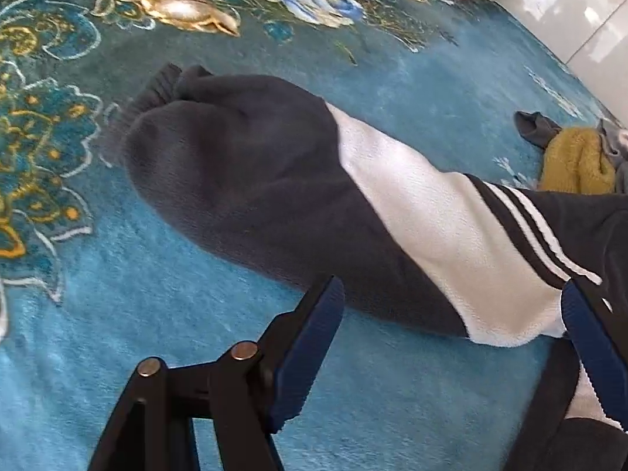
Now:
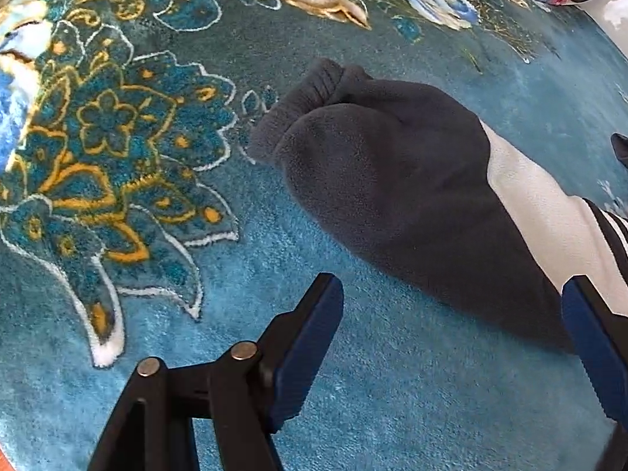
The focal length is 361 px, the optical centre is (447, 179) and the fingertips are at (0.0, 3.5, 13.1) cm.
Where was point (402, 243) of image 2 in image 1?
[233, 228]
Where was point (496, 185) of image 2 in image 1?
[350, 167]
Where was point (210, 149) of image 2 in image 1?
[74, 158]
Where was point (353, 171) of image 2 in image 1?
[181, 161]
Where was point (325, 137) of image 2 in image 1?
[158, 133]
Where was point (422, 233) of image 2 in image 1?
[253, 216]
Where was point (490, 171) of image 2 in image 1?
[342, 153]
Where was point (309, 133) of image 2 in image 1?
[143, 130]
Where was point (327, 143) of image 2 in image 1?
[160, 138]
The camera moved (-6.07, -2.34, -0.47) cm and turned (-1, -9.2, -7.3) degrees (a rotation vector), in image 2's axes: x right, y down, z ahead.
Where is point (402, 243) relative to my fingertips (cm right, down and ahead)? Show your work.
Same point in image 1: (233, 228)
Lens distortion: too large to triangulate
Estimated depth ≈ 17.5 cm
Right of the camera = (x − centre x) × depth / focal length = (402 − 447) × 17.5 / 361 = -2.2 cm
Down from the camera = (y − centre y) × depth / focal length = (243 − 179) × 17.5 / 361 = 3.1 cm
Offset = (right, down, depth) − fingertips = (-2.2, 3.1, 17.5) − (0.0, 3.5, 13.1) = (-2.2, -0.4, 4.4) cm
If I closed now, would that point be between the fingertips? no
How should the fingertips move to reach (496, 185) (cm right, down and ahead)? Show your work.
Same point in image 1: (350, 167)
Lens distortion: small
Without the rotation = (350, 167) rotated by (1, 9.2, 7.3) degrees = (412, 153)
Parallax in x = 412 − 496 = -84 px
Pixels from centre = 412 − 447 = -35 px
Depth = (focal length × move right − pixels from centre × move ahead) / parallax = (361 × (-6.07) − (-35) × (-0.47)) / (-84) = (-2191.27 − 16.45) / (-84) = -2207.72 / (-84) = 26.3 cm
Right of the camera = (x − centre x) × depth / focal length = (496 − 447) × 26.3 / 361 = 3.6 cm
Down from the camera = (y − centre y) × depth / focal length = (185 − 179) × 26.3 / 361 = 0.4 cm
Offset = (right, down, depth) − fingertips = (3.6, 0.4, 26.3) − (0.0, 3.5, 13.1) = (3.6, -3.1, 13.2) cm
If I closed now, would that point be between the fingertips? no
